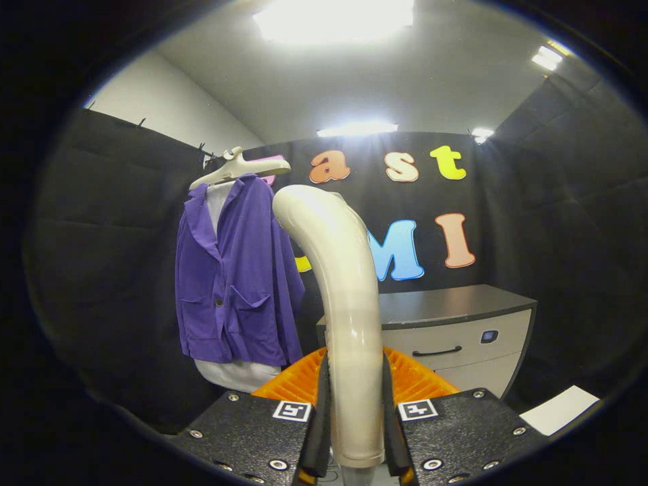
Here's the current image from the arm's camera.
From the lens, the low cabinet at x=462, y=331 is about 0.359 m away.
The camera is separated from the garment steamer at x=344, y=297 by 0.116 m.
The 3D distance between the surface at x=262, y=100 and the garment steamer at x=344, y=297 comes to 2.916 m.
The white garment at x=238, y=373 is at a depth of 0.466 m.
